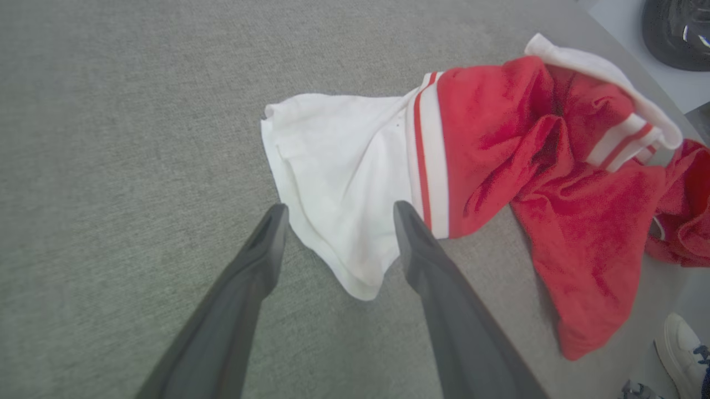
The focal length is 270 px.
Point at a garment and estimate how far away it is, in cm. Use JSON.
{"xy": [533, 133], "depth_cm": 14.5}
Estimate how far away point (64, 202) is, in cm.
11.6
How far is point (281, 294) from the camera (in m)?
0.126
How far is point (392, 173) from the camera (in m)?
0.144
